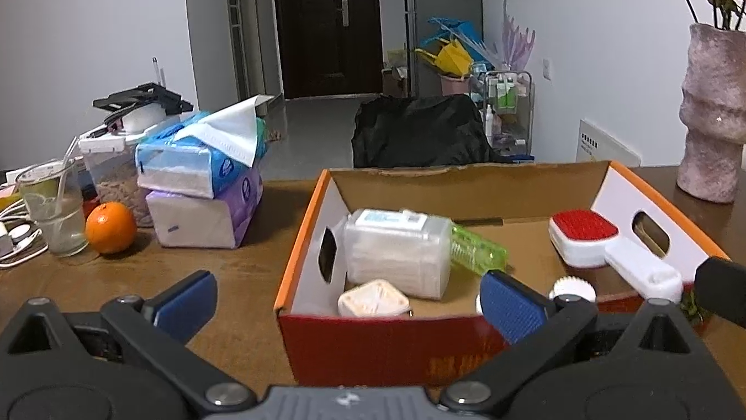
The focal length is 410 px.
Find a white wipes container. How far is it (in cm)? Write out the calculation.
Location: (399, 248)
Endpoints: (344, 242), (450, 260)
Size in the image = sqrt((450 - 344)**2 + (260 - 242)**2) = 108 px
True size ~ 8.8 cm
Distance from the camera = focal length * true size / size in the image = 410 * 8.8 / 108 = 33.4 cm
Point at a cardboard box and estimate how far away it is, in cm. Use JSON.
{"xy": [509, 203], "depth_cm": 43.1}
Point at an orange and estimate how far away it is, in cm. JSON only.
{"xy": [110, 228], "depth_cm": 40.8}
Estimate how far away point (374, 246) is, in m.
0.327
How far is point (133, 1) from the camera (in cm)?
235.3
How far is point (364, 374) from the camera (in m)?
0.239
